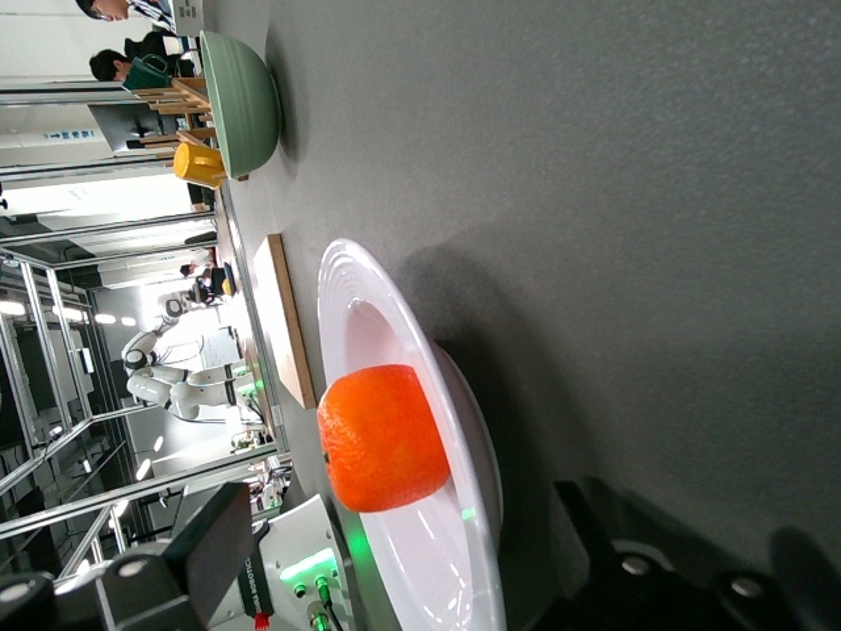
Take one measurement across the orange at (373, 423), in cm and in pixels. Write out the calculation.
Actual size ≈ 6.4 cm
Endpoints: (357, 372), (400, 505)
Size in pixels = √((400 − 357)² + (505 − 372)²) = 140 px
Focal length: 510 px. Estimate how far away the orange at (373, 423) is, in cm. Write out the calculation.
Depth = focal length × actual size ÷ size in pixels = 510 × 6.4 ÷ 140 = 23.3 cm
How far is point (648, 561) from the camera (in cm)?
10.2
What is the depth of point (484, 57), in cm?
16.3
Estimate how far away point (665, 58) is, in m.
0.10
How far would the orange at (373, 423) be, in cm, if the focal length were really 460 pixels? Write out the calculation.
Depth = focal length × actual size ÷ size in pixels = 460 × 6.4 ÷ 140 = 21.0 cm
